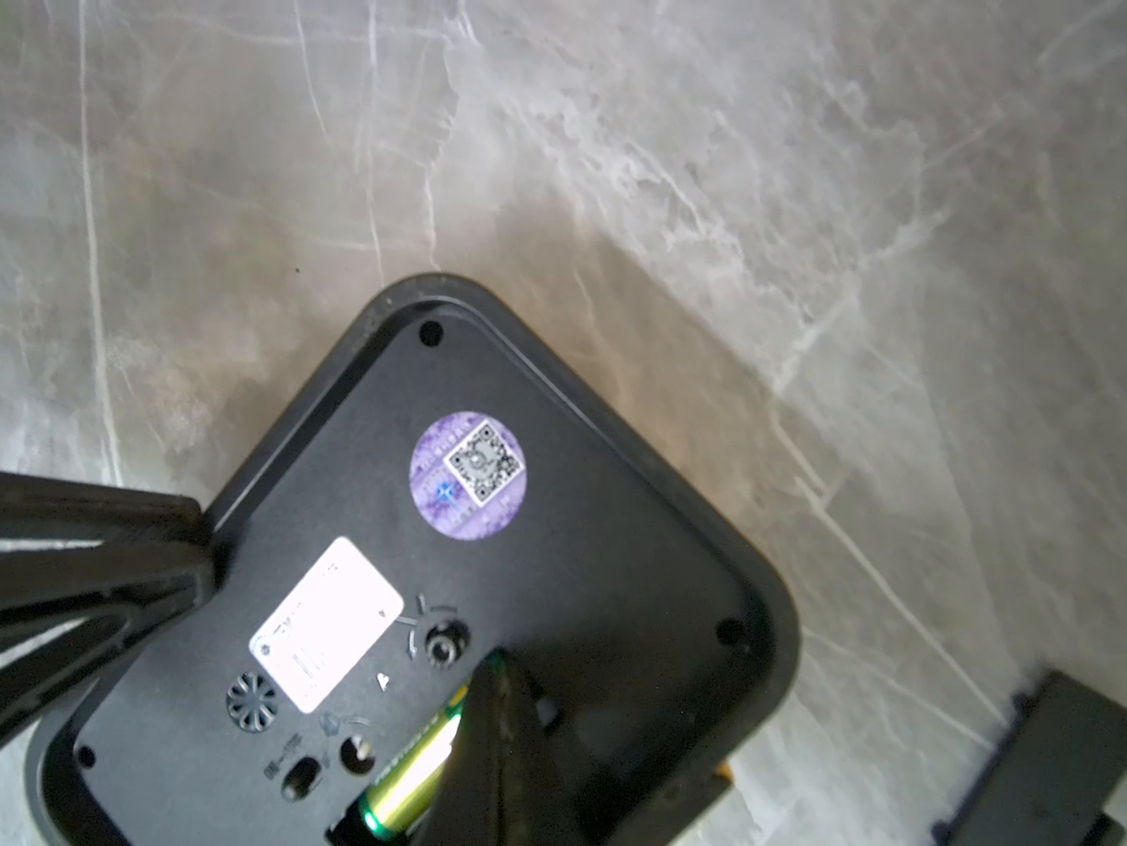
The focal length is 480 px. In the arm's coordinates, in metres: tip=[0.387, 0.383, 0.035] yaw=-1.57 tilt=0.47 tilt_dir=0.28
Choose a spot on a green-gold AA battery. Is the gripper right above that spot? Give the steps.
Green-gold AA battery: pixel (413, 769)
Spot straight below the gripper: (513, 620)
Error right in the picture ≈ -0.017 m
Error up in the picture ≈ -0.016 m
Picture right, in the arm's axes = (cos(yaw), sin(yaw)) = (cos(-1.57), sin(-1.57)) = (0.001, -1.000)
Picture up, in the arm's axes = (-sin(yaw), cos(yaw)) = (1.000, 0.001)
Move = error right × picture right + error up × picture up = -0.017 × (0.001, -1.000) + (-0.016) × (1.000, 0.001) = (-0.016, 0.017) m
New position = tip + move = (0.387, 0.383) + (-0.016, 0.017) = (0.371, 0.400) m
Distance to move = √((-0.016)² + 0.017²) = 0.023 m
Lined up (within 0.02 m)? 0.023 ≥ 0.02, so no
